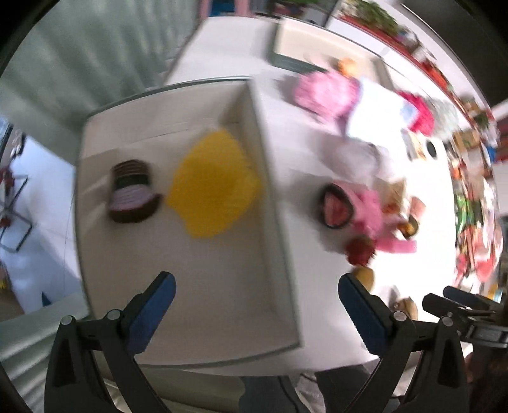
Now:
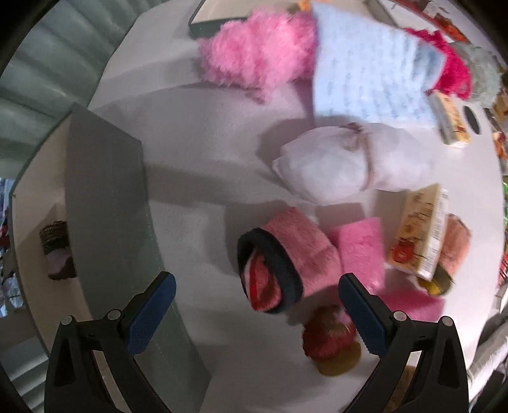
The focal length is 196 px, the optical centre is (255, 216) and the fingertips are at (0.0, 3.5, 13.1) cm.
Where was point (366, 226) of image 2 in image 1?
[373, 194]
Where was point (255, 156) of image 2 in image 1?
[317, 150]
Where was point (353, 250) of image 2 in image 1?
[369, 204]
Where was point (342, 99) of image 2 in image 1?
[359, 129]
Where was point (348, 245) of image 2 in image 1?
[366, 200]
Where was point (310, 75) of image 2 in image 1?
[347, 114]
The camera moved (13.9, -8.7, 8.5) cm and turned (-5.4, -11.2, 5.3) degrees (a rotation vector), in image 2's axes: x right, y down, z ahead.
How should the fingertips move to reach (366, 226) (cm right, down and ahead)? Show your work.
Same point in image 1: (373, 194)
Lens distortion: too large to triangulate
Depth ≈ 13.8 cm
Right of the camera ≈ 8.8 cm
Down from the camera ≈ 0.8 cm
From the fingertips = (right, down, depth) − fingertips = (8.8, 0.8, 13.8) − (0.0, 3.5, 13.1) = (8.8, -2.7, 0.7) cm
Is that point where the fingertips would close? no
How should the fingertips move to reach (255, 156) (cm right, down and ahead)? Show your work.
Same point in image 1: (317, 150)
Lens distortion: too large to triangulate
Depth ≈ 16.5 cm
Right of the camera = (x − centre x) × depth / focal length = (255 − 255) × 16.5 / 196 = 0.0 cm
Down from the camera = (y − centre y) × depth / focal length = (156 − 216) × 16.5 / 196 = -5.1 cm
From the fingertips = (right, down, depth) − fingertips = (0.0, -5.1, 16.5) − (0.0, 3.5, 13.1) = (0.0, -8.6, 3.4) cm
Is that point where the fingertips would close? no
